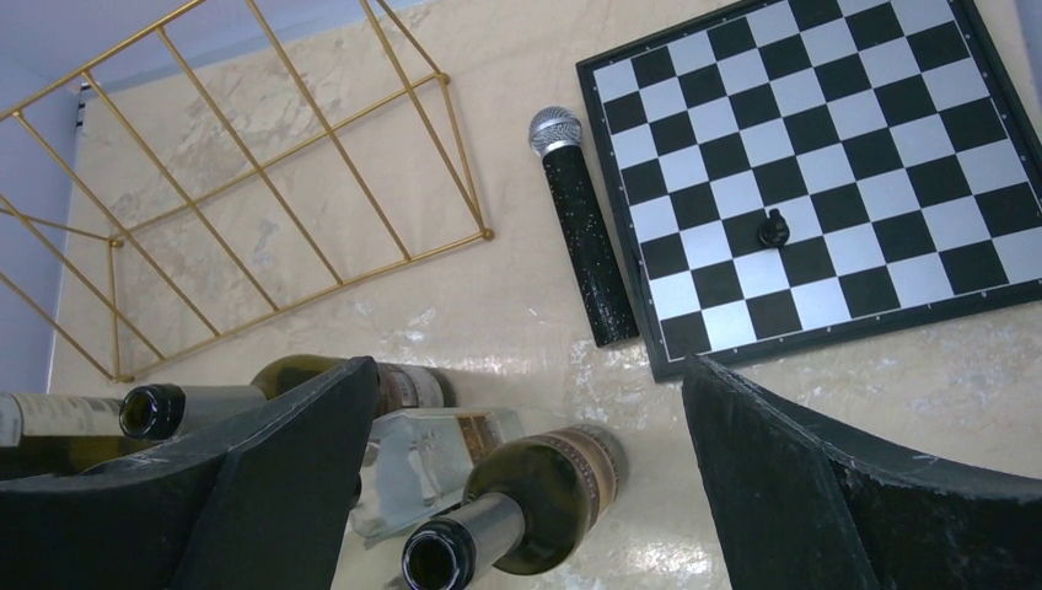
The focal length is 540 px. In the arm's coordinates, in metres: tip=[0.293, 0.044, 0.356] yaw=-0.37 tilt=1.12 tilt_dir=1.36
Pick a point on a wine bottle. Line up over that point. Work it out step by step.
Wine bottle: pixel (541, 491)
Where the gripper would land: (655, 436)
Error right in the image ≈ -0.041 m
Error up in the image ≈ -0.034 m
Image right, in the arm's axes = (cos(yaw), sin(yaw)) = (cos(-0.37), sin(-0.37)) = (0.932, -0.362)
Image up, in the arm's axes = (-sin(yaw), cos(yaw)) = (0.362, 0.932)
Move = error right × image right + error up × image up = -0.041 × (0.932, -0.362) + (-0.034) × (0.362, 0.932) = (-0.051, -0.017) m
Target = tip + move = (0.293, 0.044) + (-0.051, -0.017) = (0.242, 0.027) m
Distance to move = √((-0.051)² + (-0.017)²) = 0.054 m
Already lined up (within 0.02 m)? 0.054 ≥ 0.02, so no
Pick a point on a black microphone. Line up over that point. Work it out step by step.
Black microphone: pixel (554, 129)
Where the gripper would land: (655, 436)
Error right in the image ≈ -0.064 m
Error up in the image ≈ 0.269 m
Image right, in the arm's axes = (cos(yaw), sin(yaw)) = (cos(-0.37), sin(-0.37)) = (0.932, -0.362)
Image up, in the arm's axes = (-sin(yaw), cos(yaw)) = (0.362, 0.932)
Move = error right × image right + error up × image up = -0.064 × (0.932, -0.362) + 0.269 × (0.362, 0.932) = (0.038, 0.274) m
Target = tip + move = (0.293, 0.044) + (0.038, 0.274) = (0.331, 0.318) m
Distance to move = √(0.038² + 0.274²) = 0.277 m
Already lined up (within 0.02 m)? 0.277 ≥ 0.02, so no
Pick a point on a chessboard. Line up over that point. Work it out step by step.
Chessboard: pixel (826, 111)
Where the gripper would land: (655, 436)
Error right in the image ≈ 0.163 m
Error up in the image ≈ 0.258 m
Image right, in the arm's axes = (cos(yaw), sin(yaw)) = (cos(-0.37), sin(-0.37)) = (0.932, -0.362)
Image up, in the arm's axes = (-sin(yaw), cos(yaw)) = (0.362, 0.932)
Move = error right × image right + error up × image up = 0.163 × (0.932, -0.362) + 0.258 × (0.362, 0.932) = (0.245, 0.181) m
Target = tip + move = (0.293, 0.044) + (0.245, 0.181) = (0.538, 0.225) m
Distance to move = √(0.245² + 0.181²) = 0.305 m
Already lined up (within 0.02 m)? 0.305 ≥ 0.02, so no
